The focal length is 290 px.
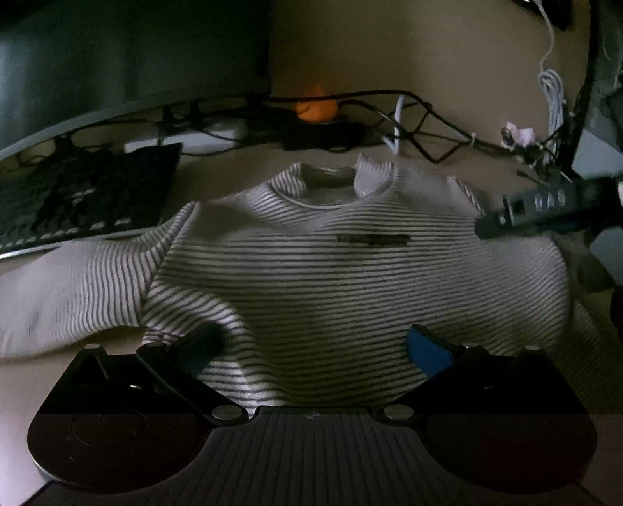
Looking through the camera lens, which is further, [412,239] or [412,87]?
[412,87]

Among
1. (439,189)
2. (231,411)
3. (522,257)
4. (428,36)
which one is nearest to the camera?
(231,411)

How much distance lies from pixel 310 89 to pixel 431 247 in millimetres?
267

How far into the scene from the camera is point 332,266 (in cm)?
17.4

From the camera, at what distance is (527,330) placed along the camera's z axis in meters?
0.15

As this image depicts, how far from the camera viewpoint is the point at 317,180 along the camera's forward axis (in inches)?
9.87

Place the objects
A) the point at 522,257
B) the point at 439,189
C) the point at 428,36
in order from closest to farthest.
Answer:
the point at 522,257 → the point at 439,189 → the point at 428,36

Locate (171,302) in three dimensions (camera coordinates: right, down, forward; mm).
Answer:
(-69, 22, 131)

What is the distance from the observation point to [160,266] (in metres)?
0.14

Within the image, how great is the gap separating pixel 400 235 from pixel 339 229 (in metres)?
0.04

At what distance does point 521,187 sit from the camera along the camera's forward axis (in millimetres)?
325

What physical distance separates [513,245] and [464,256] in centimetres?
5.6

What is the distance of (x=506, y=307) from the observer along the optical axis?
0.535 ft

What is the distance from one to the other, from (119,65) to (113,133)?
15.2 cm

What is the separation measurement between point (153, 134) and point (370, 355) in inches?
14.42

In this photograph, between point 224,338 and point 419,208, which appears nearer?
point 224,338

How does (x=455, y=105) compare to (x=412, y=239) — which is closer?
(x=412, y=239)

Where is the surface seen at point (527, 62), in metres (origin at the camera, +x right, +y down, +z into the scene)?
(0.355, -0.323, 0.299)

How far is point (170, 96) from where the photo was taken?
0.24 metres

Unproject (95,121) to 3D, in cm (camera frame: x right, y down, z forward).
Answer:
(-23.7, -14.9, 22.9)

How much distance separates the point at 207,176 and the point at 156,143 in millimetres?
113

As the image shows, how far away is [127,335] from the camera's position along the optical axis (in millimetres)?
137

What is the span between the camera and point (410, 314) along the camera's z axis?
0.520 feet
